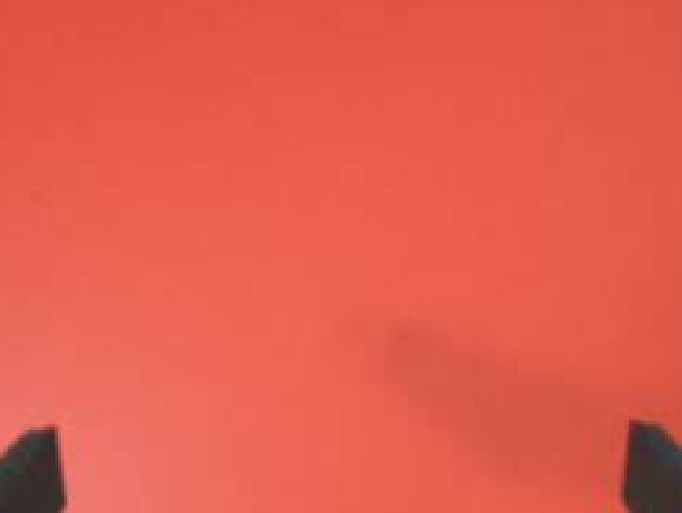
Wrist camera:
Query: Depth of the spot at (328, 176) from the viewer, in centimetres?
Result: 28.2 cm
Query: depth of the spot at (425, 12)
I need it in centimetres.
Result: 31.3 cm
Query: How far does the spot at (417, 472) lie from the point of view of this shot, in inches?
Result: 9.3 in
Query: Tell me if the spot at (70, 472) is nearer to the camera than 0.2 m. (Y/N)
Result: N
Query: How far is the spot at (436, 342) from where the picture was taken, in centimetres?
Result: 25.5 cm
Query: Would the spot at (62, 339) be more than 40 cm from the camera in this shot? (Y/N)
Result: N
